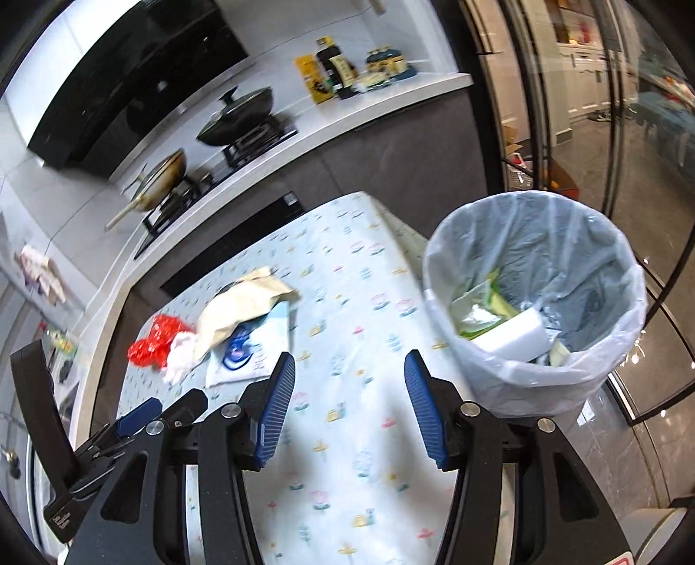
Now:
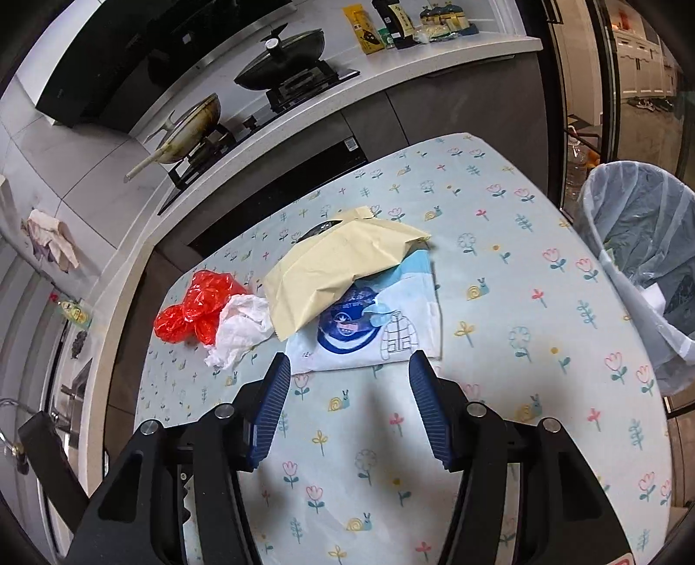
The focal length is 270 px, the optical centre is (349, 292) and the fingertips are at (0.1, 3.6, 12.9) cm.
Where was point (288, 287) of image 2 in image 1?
[203, 328]
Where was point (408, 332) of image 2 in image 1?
[264, 357]
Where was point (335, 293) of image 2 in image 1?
[225, 332]
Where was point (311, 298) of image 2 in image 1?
[212, 336]
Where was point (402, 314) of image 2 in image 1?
[262, 345]
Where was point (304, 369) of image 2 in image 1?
[216, 381]
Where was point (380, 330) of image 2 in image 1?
[252, 355]
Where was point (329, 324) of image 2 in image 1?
[228, 352]
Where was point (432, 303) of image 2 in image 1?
[283, 338]
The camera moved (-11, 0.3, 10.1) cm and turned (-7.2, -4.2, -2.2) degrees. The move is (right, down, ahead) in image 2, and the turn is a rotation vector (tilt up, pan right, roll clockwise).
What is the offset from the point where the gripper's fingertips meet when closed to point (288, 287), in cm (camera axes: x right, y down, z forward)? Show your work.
In image 1: (203, 328)
Lens distortion: too large to triangulate
Estimated depth ≈ 20.9 cm
Right of the camera = (x - centre x) · depth / focal length = (288 - 349) · 20.9 / 270 = -4.7 cm
Down from the camera = (y - centre y) · depth / focal length = (287 - 292) · 20.9 / 270 = -0.4 cm
Offset = (right, down, depth) - fingertips = (-4.7, -0.4, 20.9) - (0.1, 3.6, 12.9) = (-4.8, -4.0, 8.0) cm
Between the fingers? no
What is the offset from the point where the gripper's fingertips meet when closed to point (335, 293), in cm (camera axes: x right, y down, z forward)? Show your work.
In image 1: (225, 332)
Lens distortion: too large to triangulate
Estimated depth ≈ 19.3 cm
Right of the camera = (x - centre x) · depth / focal length = (335 - 349) · 19.3 / 270 = -1.0 cm
Down from the camera = (y - centre y) · depth / focal length = (293 - 292) · 19.3 / 270 = 0.1 cm
Offset = (right, down, depth) - fingertips = (-1.0, 0.1, 19.3) - (0.1, 3.6, 12.9) = (-1.1, -3.5, 6.4) cm
Between the fingers? no
